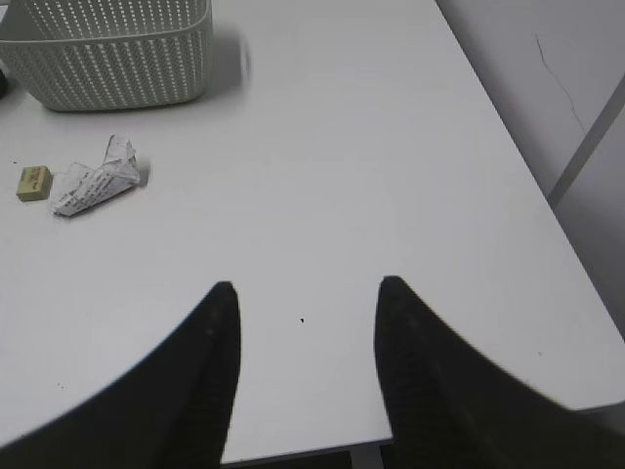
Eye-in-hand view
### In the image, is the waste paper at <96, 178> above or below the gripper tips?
above

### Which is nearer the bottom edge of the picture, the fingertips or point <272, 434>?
point <272, 434>

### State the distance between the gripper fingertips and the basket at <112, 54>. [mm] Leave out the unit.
399

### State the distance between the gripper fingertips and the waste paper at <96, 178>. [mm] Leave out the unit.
352

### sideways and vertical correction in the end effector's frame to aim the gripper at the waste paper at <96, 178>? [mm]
left: 178, down: 68

